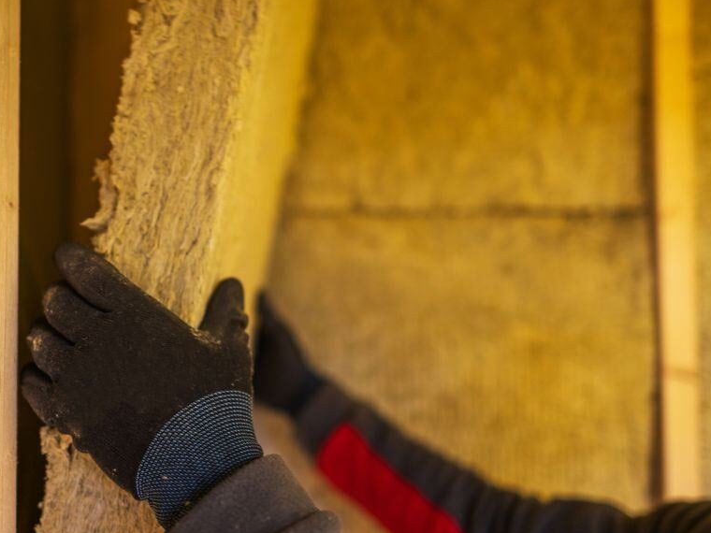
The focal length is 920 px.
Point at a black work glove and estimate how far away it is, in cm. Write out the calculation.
Location: (142, 382)
Endpoints: (51, 286), (227, 474)
Apparent size = √((227 − 51)² + (474 − 286)²) = 258 px
Real size ≈ 18.0 cm
Depth = focal length × real size ÷ apparent size = 920 × 18.0 ÷ 258 = 64.2 cm
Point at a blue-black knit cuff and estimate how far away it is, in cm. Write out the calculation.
Location: (196, 453)
Endpoints: (148, 503), (250, 396)
Apparent size = √((250 − 148)² + (503 − 396)²) = 148 px
Real size ≈ 10.3 cm
Depth = focal length × real size ÷ apparent size = 920 × 10.3 ÷ 148 = 64.0 cm
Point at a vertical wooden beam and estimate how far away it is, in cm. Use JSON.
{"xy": [677, 237], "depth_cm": 109.5}
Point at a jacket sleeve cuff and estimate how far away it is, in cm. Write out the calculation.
Location: (323, 416)
Endpoints: (302, 443), (342, 391)
Apparent size = √((342 − 302)² + (443 − 391)²) = 66 px
Real size ≈ 7.5 cm
Depth = focal length × real size ÷ apparent size = 920 × 7.5 ÷ 66 = 104.5 cm
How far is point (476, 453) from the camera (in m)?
1.133
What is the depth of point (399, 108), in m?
1.154
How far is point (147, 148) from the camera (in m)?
0.682
